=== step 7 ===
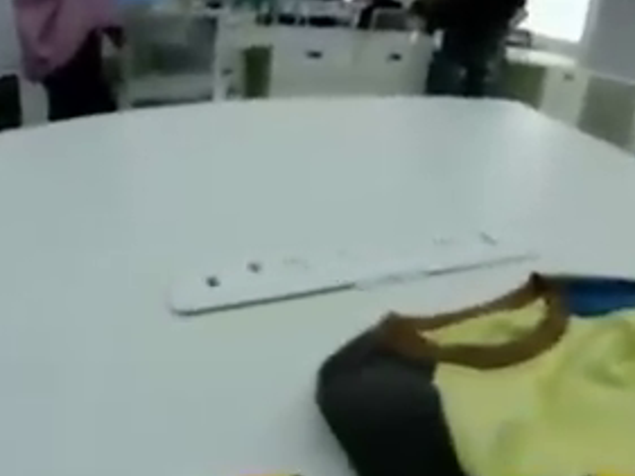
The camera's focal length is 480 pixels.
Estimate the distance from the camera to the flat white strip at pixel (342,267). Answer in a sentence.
Seen from the camera, the flat white strip at pixel (342,267) lies at a depth of 349 millimeters.
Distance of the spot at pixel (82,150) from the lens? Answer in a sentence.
From the lens, the spot at pixel (82,150) is about 606 millimeters away.
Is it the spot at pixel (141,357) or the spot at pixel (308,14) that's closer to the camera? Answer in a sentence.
Comparing the spot at pixel (141,357) and the spot at pixel (308,14), the smaller distance from the camera belongs to the spot at pixel (141,357).
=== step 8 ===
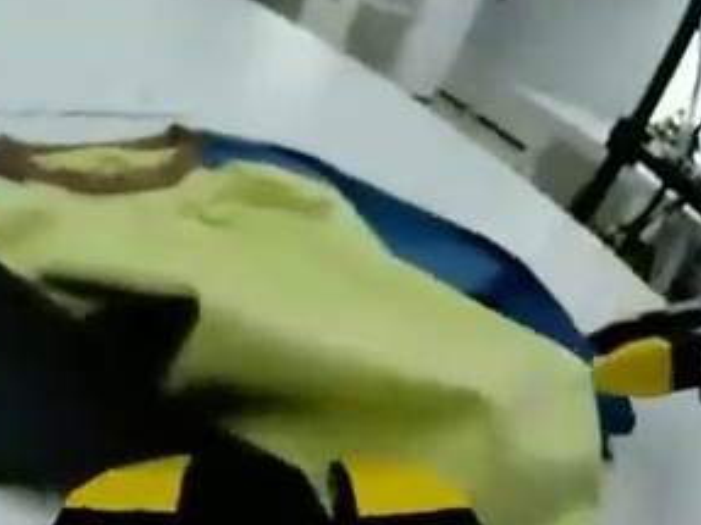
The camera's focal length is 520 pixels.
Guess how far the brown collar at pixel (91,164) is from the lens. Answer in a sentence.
The brown collar at pixel (91,164) appears at a camera distance of 262 millimeters.
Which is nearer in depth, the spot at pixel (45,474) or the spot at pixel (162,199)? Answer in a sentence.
In this photo, of the spot at pixel (45,474) and the spot at pixel (162,199), the one closer to the camera is the spot at pixel (45,474).
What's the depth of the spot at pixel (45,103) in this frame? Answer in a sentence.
The picture puts the spot at pixel (45,103) at a depth of 303 millimeters.
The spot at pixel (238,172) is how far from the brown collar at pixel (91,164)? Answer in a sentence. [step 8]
As the crow flies, the brown collar at pixel (91,164) to the spot at pixel (238,172) is 85 millimeters.
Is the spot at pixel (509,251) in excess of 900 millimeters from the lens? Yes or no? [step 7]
no
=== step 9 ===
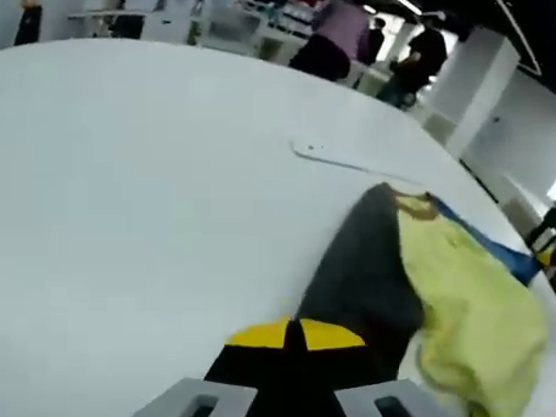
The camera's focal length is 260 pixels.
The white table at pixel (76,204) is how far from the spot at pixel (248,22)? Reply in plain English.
Straight-line distance, the spot at pixel (248,22) to the white table at pixel (76,204): 2139 millimeters.
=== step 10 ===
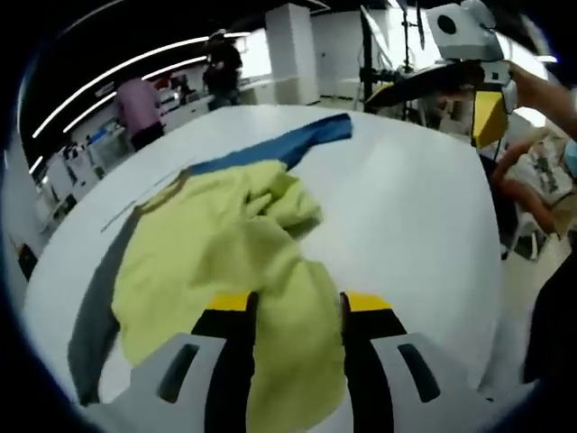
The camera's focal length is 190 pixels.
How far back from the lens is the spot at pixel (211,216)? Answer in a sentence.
The z-distance from the camera to the spot at pixel (211,216) is 218 millimeters.
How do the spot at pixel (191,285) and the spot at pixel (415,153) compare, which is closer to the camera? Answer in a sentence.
For the spot at pixel (191,285) versus the spot at pixel (415,153), closer to the camera is the spot at pixel (191,285).
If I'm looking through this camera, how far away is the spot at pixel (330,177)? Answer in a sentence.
From the lens, the spot at pixel (330,177) is about 254 millimeters away.
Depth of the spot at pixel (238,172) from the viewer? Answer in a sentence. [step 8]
The z-distance from the camera to the spot at pixel (238,172) is 274 millimeters.
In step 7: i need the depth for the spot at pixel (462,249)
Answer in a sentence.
The picture puts the spot at pixel (462,249) at a depth of 377 millimeters.
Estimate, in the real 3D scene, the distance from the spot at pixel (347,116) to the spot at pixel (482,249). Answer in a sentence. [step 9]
The real-world distance between the spot at pixel (347,116) and the spot at pixel (482,249) is approximately 431 millimeters.
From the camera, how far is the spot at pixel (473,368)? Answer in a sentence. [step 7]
The camera is separated from the spot at pixel (473,368) by 244 millimeters.
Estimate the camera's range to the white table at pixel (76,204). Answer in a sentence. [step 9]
The range from the camera to the white table at pixel (76,204) is 174 millimeters.
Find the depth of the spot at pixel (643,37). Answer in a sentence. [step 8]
From the lens, the spot at pixel (643,37) is about 3760 millimeters away.
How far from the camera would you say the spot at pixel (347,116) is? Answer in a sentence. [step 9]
Relative to the camera, the spot at pixel (347,116) sits at a depth of 588 millimeters.
